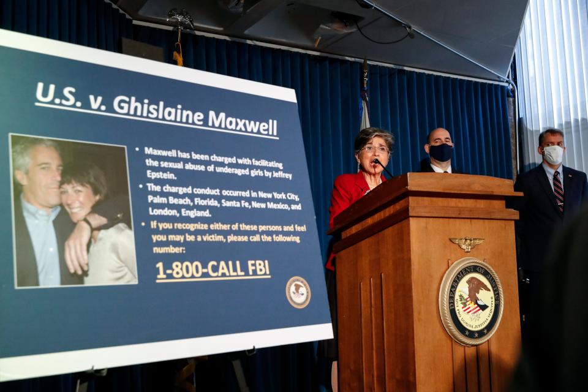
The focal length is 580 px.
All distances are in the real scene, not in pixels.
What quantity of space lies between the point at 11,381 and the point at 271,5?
2854 millimetres

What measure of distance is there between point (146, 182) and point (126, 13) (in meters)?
2.79

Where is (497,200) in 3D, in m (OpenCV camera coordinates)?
(0.71, 0.02, 2.03)

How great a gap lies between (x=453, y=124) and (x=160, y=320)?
15.0 ft

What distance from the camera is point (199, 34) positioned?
450cm

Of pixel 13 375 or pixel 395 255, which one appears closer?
pixel 13 375

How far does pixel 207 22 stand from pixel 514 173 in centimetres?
340

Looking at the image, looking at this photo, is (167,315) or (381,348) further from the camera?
(381,348)

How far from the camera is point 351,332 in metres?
2.20

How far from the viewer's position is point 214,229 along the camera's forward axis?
1808 millimetres

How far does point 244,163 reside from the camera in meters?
1.96

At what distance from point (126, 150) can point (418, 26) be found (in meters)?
3.49

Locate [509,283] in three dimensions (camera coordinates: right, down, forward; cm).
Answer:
(72, 29, 194)

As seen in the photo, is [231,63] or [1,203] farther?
[231,63]

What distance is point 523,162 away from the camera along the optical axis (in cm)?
575

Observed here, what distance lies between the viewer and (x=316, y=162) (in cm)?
484

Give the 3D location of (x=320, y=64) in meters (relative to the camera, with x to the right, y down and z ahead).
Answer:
(0.23, -1.16, 5.06)

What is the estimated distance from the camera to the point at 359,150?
3443 millimetres

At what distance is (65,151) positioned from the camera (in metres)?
1.61

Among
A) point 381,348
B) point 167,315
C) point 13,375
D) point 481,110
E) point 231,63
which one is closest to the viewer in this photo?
point 13,375

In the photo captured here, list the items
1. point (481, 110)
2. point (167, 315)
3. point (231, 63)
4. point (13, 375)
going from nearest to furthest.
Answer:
point (13, 375)
point (167, 315)
point (231, 63)
point (481, 110)

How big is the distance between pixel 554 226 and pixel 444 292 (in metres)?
2.98

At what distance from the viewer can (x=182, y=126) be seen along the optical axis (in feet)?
6.14
